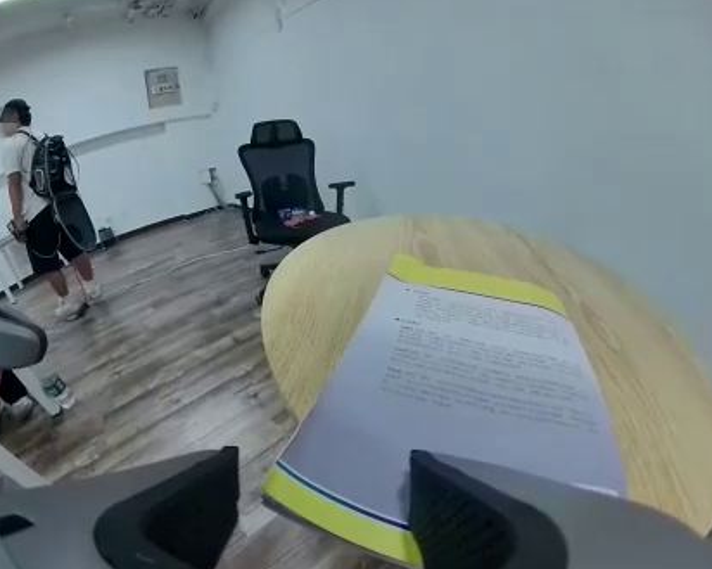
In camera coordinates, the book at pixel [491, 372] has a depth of 16 cm.
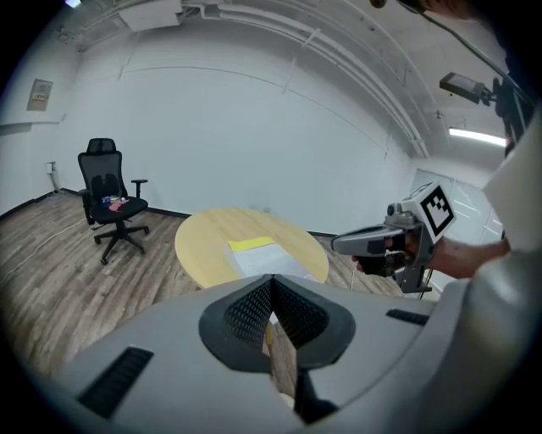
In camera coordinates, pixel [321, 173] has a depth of 195 cm.
